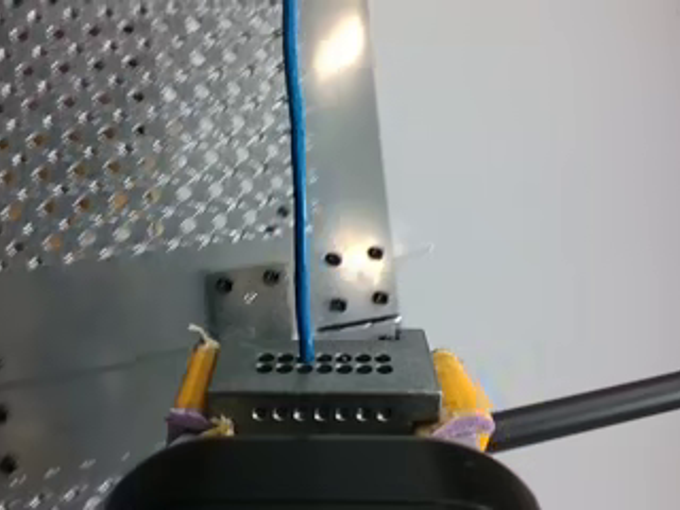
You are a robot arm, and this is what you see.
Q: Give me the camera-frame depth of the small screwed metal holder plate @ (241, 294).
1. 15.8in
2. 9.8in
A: 1
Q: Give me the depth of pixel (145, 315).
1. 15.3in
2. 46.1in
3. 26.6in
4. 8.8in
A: 1
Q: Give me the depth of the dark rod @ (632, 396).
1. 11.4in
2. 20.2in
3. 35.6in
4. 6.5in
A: 2
